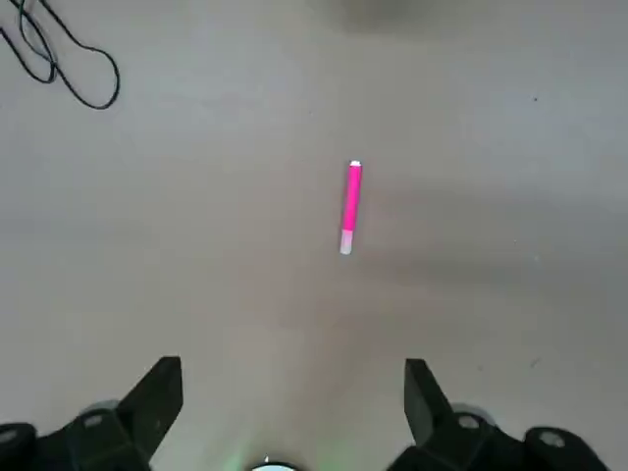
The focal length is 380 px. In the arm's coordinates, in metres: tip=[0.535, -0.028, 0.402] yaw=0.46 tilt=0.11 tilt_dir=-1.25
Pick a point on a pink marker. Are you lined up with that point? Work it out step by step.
Pink marker: pixel (352, 208)
Going straight down, the gripper lands at: (318, 211)
Offset right in the image ~ 0.048 m
Offset up in the image ~ 0.006 m
Image right, in the arm's axes = (cos(yaw), sin(yaw)) = (cos(0.46), sin(0.46)) = (0.896, 0.444)
Image up, in the arm's axes = (-sin(yaw), cos(yaw)) = (-0.444, 0.896)
Move = offset right * image right + offset up * image up = 0.048 * (0.896, 0.444) + 0.006 * (-0.444, 0.896) = (0.040, 0.027) m
New position = tip + move = (0.535, -0.028) + (0.040, 0.027) = (0.575, -0.001) m
Distance to move = sqrt(0.040**2 + 0.027**2) = 0.048 m
Lined up (within 0.02 m)? 0.048 >= 0.02, so no
